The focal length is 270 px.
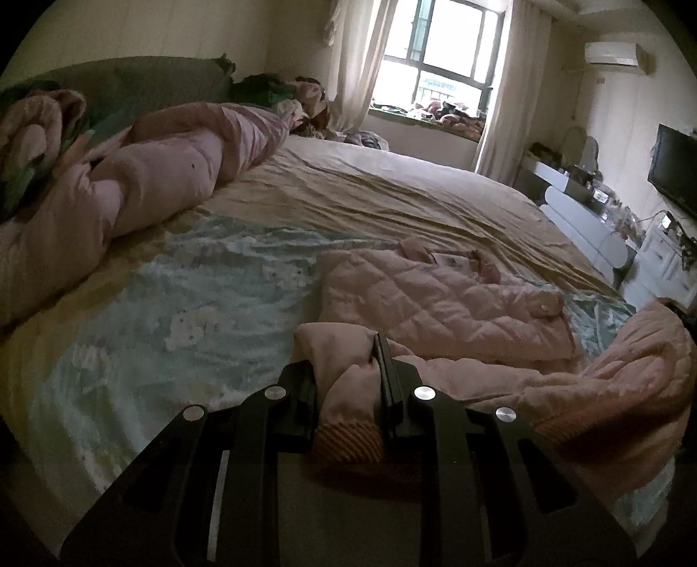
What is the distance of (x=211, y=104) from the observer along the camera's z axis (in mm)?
620

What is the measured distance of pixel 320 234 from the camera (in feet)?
1.939

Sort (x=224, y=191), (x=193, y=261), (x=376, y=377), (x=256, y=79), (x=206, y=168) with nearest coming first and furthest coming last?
(x=376, y=377) → (x=193, y=261) → (x=206, y=168) → (x=224, y=191) → (x=256, y=79)

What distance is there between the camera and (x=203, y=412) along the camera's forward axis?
0.066m

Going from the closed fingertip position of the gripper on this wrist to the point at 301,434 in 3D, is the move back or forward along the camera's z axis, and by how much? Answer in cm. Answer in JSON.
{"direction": "back", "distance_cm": 6.4}

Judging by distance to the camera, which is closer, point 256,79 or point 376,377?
point 376,377

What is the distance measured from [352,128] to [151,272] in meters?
2.310

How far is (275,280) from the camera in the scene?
46.4cm

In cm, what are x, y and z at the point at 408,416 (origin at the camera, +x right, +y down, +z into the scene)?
(1.9, 4.2, 7.3)

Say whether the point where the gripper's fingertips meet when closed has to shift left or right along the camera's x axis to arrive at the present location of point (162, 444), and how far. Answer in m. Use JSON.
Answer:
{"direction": "left", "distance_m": 0.051}

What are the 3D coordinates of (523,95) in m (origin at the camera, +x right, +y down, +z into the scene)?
(1.739, -1.804, 1.748)

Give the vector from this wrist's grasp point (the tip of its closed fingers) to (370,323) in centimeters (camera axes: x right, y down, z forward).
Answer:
(2.9, 2.3, 20.3)

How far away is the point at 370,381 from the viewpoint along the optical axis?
0.299 feet

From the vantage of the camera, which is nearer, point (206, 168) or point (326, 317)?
point (326, 317)

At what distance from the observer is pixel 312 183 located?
2.833 ft

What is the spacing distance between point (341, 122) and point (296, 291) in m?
2.216

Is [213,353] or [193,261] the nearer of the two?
[213,353]

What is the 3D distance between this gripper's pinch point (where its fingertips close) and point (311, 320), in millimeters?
280

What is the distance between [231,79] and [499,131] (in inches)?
94.69

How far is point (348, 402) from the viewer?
8.4 centimetres

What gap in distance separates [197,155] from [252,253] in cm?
34.4

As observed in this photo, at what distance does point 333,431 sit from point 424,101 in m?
3.310

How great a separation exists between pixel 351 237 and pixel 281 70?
251.3 cm

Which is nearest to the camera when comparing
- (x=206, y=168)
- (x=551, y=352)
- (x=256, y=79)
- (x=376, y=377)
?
(x=376, y=377)

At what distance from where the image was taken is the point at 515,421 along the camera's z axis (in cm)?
6.1

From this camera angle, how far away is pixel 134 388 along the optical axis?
239 mm

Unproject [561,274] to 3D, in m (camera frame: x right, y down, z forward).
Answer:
(0.637, -0.009, 0.609)
